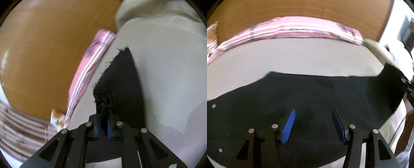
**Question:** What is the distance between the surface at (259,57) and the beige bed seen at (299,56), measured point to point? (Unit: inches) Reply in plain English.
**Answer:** It's about 5.9 inches.

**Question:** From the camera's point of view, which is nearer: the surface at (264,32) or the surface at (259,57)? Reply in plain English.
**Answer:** The surface at (259,57), by the look of it.

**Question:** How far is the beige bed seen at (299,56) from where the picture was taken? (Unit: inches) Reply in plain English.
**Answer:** Estimated at 11.3 inches.

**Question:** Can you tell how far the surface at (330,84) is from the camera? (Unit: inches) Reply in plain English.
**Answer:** Estimated at 9.4 inches.

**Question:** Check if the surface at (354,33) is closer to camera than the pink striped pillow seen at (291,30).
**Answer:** nope

